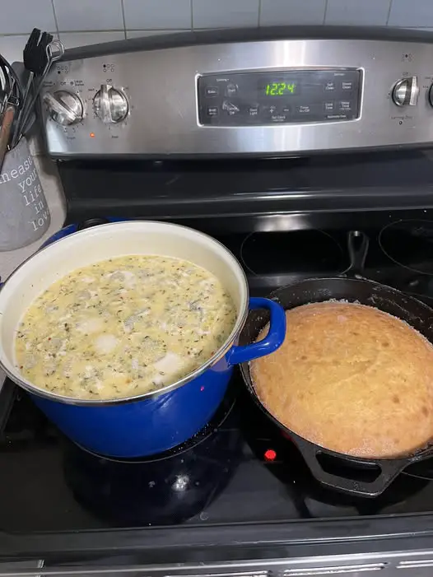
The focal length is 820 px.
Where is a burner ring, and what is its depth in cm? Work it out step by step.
Location: (292, 253)
Edge pixels: (240, 251), (343, 253)
Size in pixels = √((343 - 240)² + (253 - 251)²) = 103 px
Actual size ≈ 15.8 cm
Distance = focal length · actual size / size in pixels = 820 · 15.8 / 103 = 125.8 cm
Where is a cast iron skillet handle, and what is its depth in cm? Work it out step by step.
Location: (351, 483)
Edge pixels: (292, 439), (391, 481)
Size in pixels = √((391 - 292)² + (481 - 439)²) = 108 px
Actual size ≈ 11.6 cm
Distance = focal length · actual size / size in pixels = 820 · 11.6 / 108 = 88.1 cm
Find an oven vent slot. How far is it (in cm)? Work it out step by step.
Location: (334, 570)
Edge pixels: (284, 574), (386, 565)
Size in pixels = √((386 - 284)² + (574 - 565)²) = 102 px
Actual size ≈ 11.8 cm
Distance = focal length · actual size / size in pixels = 820 · 11.8 / 102 = 94.9 cm
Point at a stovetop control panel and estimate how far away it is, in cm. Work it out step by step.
Location: (278, 97)
Edge pixels: (199, 100), (359, 94)
Size in pixels = √((359 - 199)² + (100 - 94)²) = 160 px
Actual size ≈ 23.1 cm
Distance = focal length · actual size / size in pixels = 820 · 23.1 / 160 = 118.4 cm
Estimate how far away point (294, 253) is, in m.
1.26
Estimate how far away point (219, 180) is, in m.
1.32
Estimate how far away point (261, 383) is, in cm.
101.5
